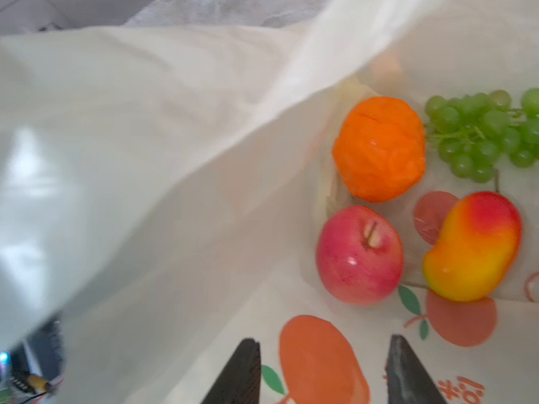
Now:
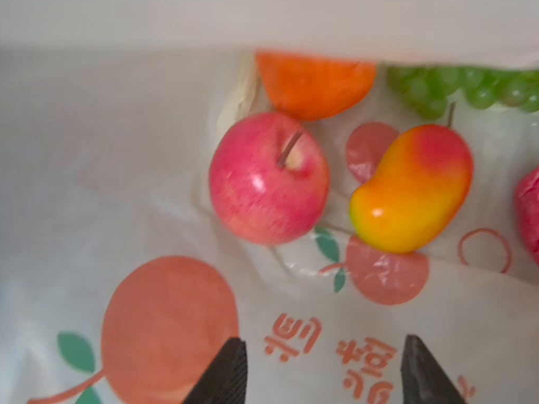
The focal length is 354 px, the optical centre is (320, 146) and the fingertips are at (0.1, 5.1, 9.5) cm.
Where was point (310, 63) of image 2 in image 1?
[374, 165]
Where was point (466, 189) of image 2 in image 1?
[517, 242]
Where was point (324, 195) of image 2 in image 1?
[401, 263]
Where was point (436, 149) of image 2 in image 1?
[485, 215]
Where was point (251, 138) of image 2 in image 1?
[342, 230]
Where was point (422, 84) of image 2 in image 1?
[467, 159]
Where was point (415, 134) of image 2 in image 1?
[467, 204]
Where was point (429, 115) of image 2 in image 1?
[479, 179]
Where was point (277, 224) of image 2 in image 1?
[370, 290]
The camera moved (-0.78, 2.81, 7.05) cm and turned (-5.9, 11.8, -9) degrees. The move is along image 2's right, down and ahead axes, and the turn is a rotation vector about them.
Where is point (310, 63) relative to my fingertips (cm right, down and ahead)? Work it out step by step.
In image 1: (374, 165)
Lens distortion: small, but non-square pixels can throw off triangulation
Depth by eye ~ 17.7 cm
Right of the camera ~ -0.5 cm
Down from the camera ~ -3.9 cm
Offset = (right, down, depth) - fingertips = (-0.5, -3.9, 17.7) - (0.1, 5.1, 9.5) = (-0.6, -9.0, 8.2) cm
Between the fingers? no
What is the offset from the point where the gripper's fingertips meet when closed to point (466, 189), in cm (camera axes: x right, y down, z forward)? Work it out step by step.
In image 1: (517, 242)
Lens distortion: small
Corrected for the turn = (517, 242) rotated by (5.9, -11.8, 9) degrees = (415, 219)
Disparity in x = 415 - 466 = -51 px
Pixels from centre = 415 - 320 = 95 px
Depth = (focal length * move right - pixels from centre * move ahead) / disparity = (354 * (-0.78) - 95 * 7.05) / (-51) = (-276.12 - 669.75) / (-51) = -945.87 / (-51) = 18.5 cm
Right of the camera ~ 7.7 cm
Down from the camera ~ 2.1 cm
Offset = (right, down, depth) - fingertips = (7.7, 2.1, 18.5) - (0.1, 5.1, 9.5) = (7.6, -3.0, 9.0) cm
Between the fingers? no
